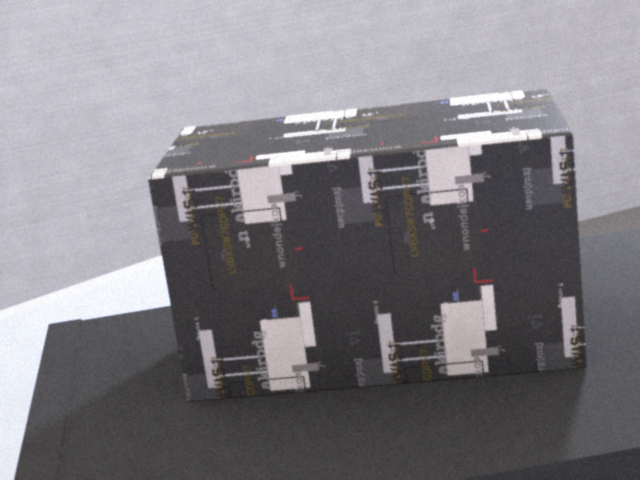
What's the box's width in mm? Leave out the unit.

125

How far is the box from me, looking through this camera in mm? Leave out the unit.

360

